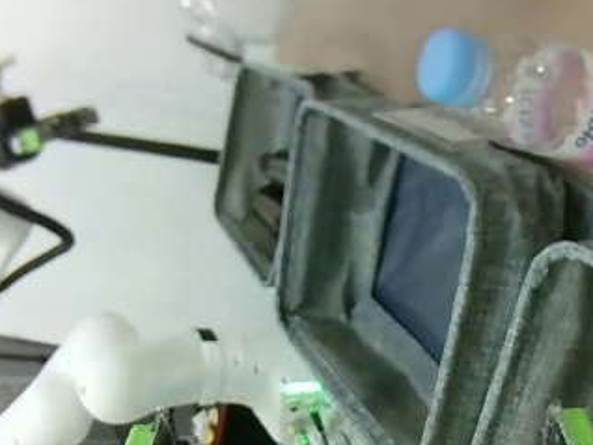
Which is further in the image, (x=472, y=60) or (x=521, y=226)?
(x=521, y=226)

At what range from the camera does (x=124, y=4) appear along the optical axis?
4.465ft

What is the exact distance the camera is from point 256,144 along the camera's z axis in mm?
948

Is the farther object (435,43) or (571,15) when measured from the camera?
(571,15)

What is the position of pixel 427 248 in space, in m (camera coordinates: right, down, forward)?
(0.114, 0.023, 0.583)

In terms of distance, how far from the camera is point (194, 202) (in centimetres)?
165.1

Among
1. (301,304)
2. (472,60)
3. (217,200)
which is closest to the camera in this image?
(472,60)

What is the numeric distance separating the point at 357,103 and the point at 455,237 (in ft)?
0.472

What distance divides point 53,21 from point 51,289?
751 mm

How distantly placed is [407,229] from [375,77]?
19.3 centimetres

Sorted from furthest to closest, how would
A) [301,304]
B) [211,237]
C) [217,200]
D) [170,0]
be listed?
[211,237]
[170,0]
[217,200]
[301,304]

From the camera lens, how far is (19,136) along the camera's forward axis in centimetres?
85.6

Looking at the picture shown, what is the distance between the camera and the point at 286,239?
2.128 feet

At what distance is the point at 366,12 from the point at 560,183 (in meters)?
0.427

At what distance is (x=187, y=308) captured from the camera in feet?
6.090

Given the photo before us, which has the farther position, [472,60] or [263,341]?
[263,341]

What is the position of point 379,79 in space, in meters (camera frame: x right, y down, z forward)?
(0.088, -0.154, 0.710)

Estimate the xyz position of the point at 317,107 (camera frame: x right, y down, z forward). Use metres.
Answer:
(0.017, -0.097, 0.562)

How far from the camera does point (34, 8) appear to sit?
4.320 ft

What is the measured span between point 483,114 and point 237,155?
0.682 metres

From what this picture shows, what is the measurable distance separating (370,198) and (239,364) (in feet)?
1.565

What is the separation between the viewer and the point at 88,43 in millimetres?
1378

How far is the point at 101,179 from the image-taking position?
1.564 meters
